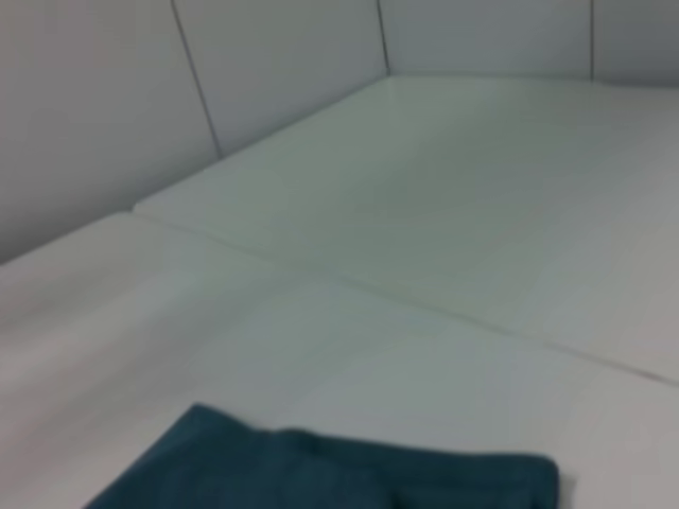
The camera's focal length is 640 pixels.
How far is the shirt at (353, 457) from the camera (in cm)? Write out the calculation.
Real size ≈ 26.3 cm
Edges: (141, 457), (544, 457)
Size in pixels = 544 - 141 = 403 px
Depth = focal length * real size / size in pixels = 640 * 26.3 / 403 = 41.8 cm
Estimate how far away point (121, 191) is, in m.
0.935
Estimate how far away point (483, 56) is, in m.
1.077
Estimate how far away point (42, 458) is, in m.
0.466
